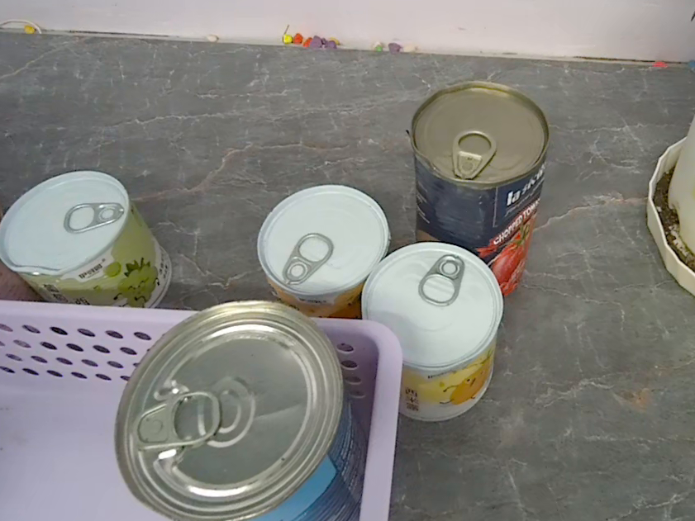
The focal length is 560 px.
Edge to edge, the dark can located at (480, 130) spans 6.8 centimeters.
